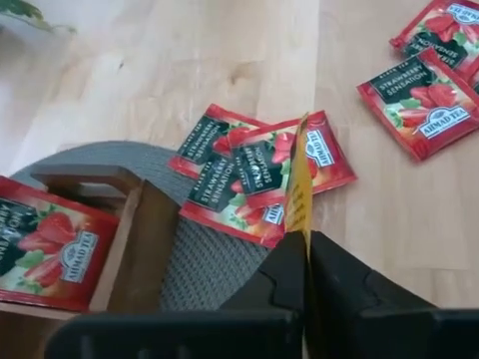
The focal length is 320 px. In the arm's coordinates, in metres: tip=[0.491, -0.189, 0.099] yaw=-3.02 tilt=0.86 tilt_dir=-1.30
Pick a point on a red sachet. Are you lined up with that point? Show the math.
Red sachet: pixel (22, 244)
Where the gripper would land, going straight down: (315, 290)
Offset right in the image ≈ -0.167 m
Offset up in the image ≈ 0.022 m
Image right, in the arm's axes = (cos(yaw), sin(yaw)) = (cos(-3.02), sin(-3.02)) = (-0.993, -0.121)
Image up, in the arm's axes = (-sin(yaw), cos(yaw)) = (0.121, -0.993)
Move = offset right × image right + offset up × image up = -0.167 × (-0.993, -0.121) + 0.022 × (0.121, -0.993) = (0.168, -0.002) m
Target = tip + move = (0.491, -0.189) + (0.168, -0.002) = (0.659, -0.191) m
Distance to move = √(0.168² + (-0.002)²) = 0.168 m
Lined up (within 0.02 m)? 0.168 ≥ 0.02, so no
